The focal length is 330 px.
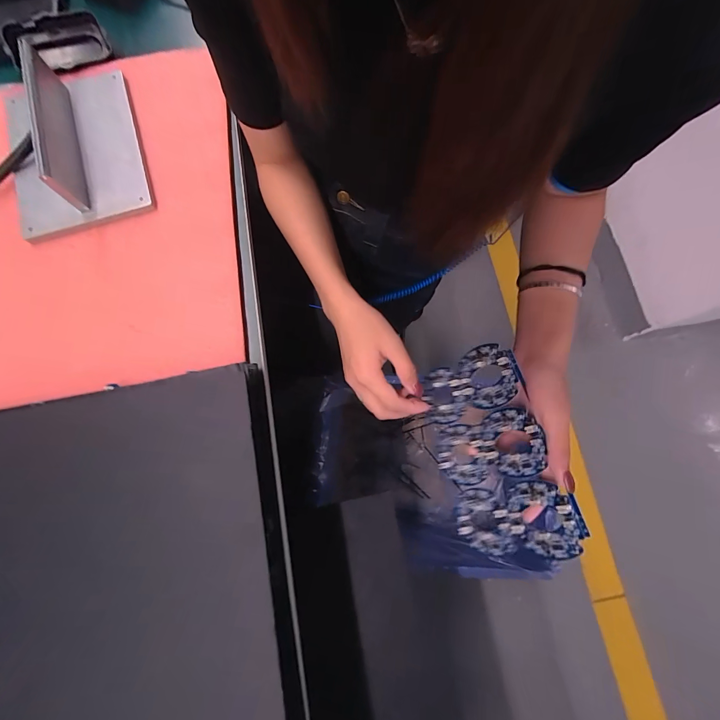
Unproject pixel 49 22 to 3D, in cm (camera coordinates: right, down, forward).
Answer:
(-38.6, -42.1, 40.0)

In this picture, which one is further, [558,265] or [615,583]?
[615,583]

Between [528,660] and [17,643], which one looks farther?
[528,660]

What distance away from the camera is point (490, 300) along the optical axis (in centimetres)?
108.6

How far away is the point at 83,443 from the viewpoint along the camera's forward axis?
342 mm

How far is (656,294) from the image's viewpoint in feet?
3.12

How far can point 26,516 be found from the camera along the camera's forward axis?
0.980 ft

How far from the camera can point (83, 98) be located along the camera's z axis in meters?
0.39

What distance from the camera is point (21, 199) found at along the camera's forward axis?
1.178 ft

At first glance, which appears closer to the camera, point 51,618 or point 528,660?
point 51,618

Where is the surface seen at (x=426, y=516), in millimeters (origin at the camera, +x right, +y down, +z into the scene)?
(194, 452, 978)

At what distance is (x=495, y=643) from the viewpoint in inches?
36.44

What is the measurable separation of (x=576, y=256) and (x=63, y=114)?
576 mm

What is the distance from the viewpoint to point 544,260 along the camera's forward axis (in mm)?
353

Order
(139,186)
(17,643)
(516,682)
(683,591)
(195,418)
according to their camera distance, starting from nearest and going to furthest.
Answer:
(17,643)
(139,186)
(195,418)
(516,682)
(683,591)

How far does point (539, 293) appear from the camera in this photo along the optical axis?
0.34 m

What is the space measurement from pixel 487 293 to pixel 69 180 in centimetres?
103.8

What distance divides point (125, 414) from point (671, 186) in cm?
142.7

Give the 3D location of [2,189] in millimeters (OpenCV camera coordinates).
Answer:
(-402, -193, 367)

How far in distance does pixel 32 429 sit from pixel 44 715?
0.23 meters

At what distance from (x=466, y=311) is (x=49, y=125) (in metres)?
0.97

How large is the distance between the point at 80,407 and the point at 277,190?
0.31 m

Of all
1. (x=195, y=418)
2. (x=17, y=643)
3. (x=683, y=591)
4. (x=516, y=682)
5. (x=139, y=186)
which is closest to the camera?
(x=17, y=643)
